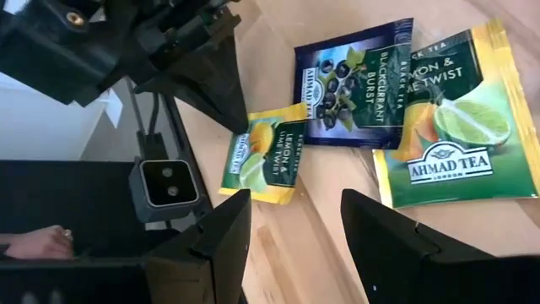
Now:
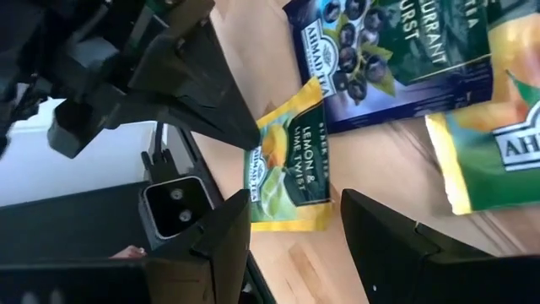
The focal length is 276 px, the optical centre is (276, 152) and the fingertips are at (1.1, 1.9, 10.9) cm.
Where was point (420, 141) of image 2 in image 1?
[367, 162]
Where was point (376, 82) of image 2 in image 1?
[342, 120]
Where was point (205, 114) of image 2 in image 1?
[214, 99]
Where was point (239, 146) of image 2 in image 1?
[229, 129]
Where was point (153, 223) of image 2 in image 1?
[146, 192]
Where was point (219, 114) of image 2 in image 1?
[226, 102]
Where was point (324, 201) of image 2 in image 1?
[289, 186]
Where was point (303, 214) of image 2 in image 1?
[271, 191]
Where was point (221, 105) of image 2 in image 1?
[228, 96]
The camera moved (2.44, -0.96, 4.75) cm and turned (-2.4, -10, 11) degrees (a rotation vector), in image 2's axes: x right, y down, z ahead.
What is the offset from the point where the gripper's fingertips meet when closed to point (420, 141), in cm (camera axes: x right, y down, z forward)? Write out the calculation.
Match in image 1: (367, 162)
Lens distortion: small
Without the rotation = (367, 162) rotated by (2.4, 10, -11) degrees = (423, 127)
Disparity in y = 127 - 141 = -14 px
Pixels from centre = 127 - 152 = -25 px
Depth = (focal length * move down - pixels from centre * move ahead) / disparity = (276 * (-0.96) - (-25) * 4.75) / (-14) = (-264.96 - (-118.75)) / (-14) = -146.21 / (-14) = 10.4 cm
Right of the camera = (x - centre x) * depth / focal length = (420 - 276) * 10.4 / 276 = 5.4 cm
Down from the camera = (y - centre y) * depth / focal length = (141 - 152) * 10.4 / 276 = -0.4 cm
Offset = (right, down, depth) - fingertips = (5.4, -0.4, 10.4) - (1.1, 1.9, 10.9) = (4.3, -2.3, -0.5) cm
If I closed now, would that point be between the fingertips? no
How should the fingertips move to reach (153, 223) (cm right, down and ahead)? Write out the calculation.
Match in image 1: (146, 192)
Lens distortion: small
Without the rotation = (146, 192) rotated by (2.4, 10, -11) degrees = (209, 196)
Disparity in x = 209 - 153 = 56 px
Pixels from centre = 209 - 276 = -67 px
Depth = (focal length * move right - pixels from centre * move ahead) / disparity = (276 * 2.44 - (-67) * 4.75) / 56 = (673.44 - (-318.25)) / 56 = 991.69 / 56 = 17.7 cm
Right of the camera = (x - centre x) * depth / focal length = (153 - 276) * 17.7 / 276 = -7.9 cm
Down from the camera = (y - centre y) * depth / focal length = (223 - 152) * 17.7 / 276 = 4.6 cm
Offset = (right, down, depth) - fingertips = (-7.9, 4.6, 17.7) - (1.1, 1.9, 10.9) = (-9.0, 2.7, 6.8) cm
If I closed now, would that point be between the fingertips? no
